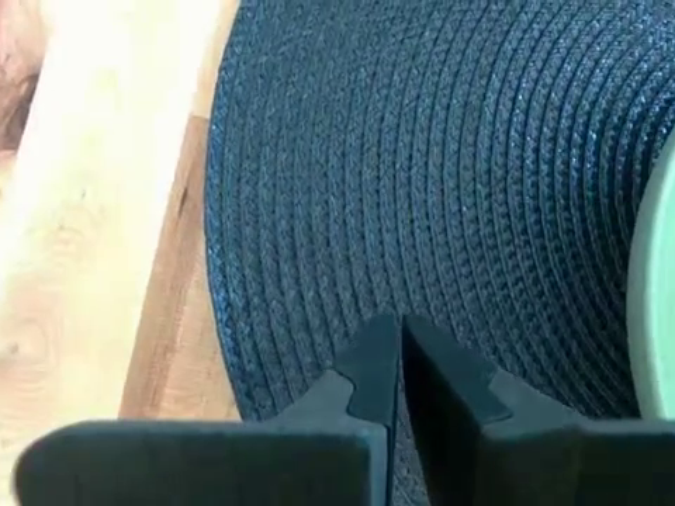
Tell me how far into the scene the surface at (564, 318) sits, measured from the camera. Round it. Answer in a sentence. Looking through the camera, the surface at (564, 318) is about 14 centimeters away.
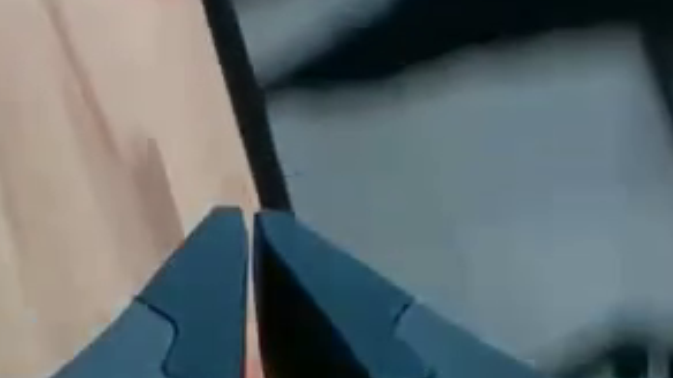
Tell me how far into the scene the surface at (485, 369) sits, measured from the camera. Round it. Answer in a sentence. Looking through the camera, the surface at (485, 369) is about 7 centimeters away.
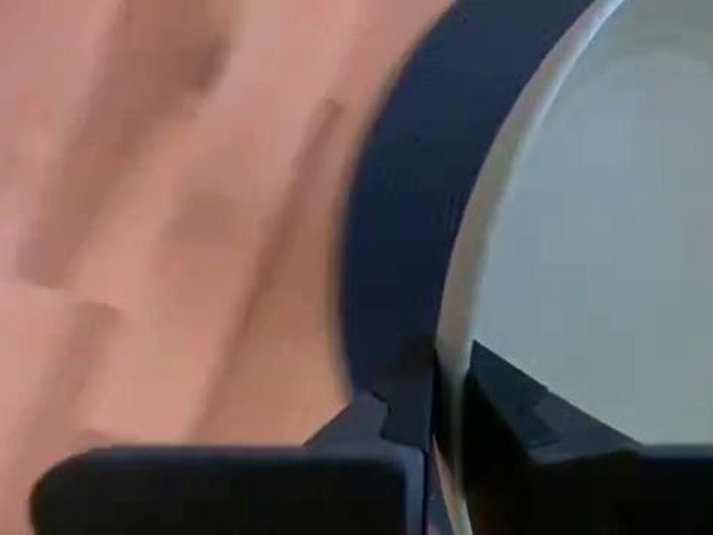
Tell me how far into the scene the surface at (64, 391) sits, measured from the camera. Round it. Answer in a sentence. Looking through the camera, the surface at (64, 391) is about 22 centimeters away.
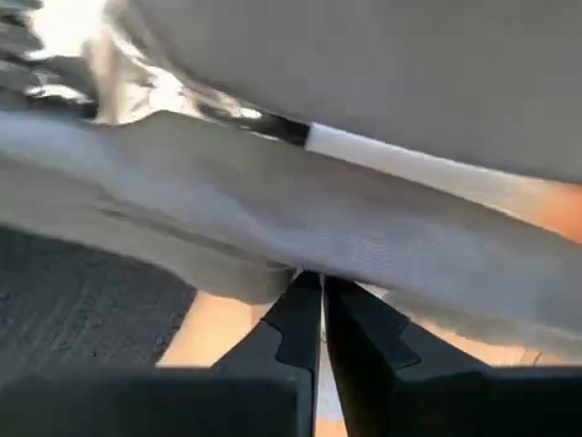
Tell me how far into the scene the surface at (357, 408) sits, measured from the camera. Round it. Answer in a sentence. Looking through the camera, the surface at (357, 408) is about 7 centimeters away.
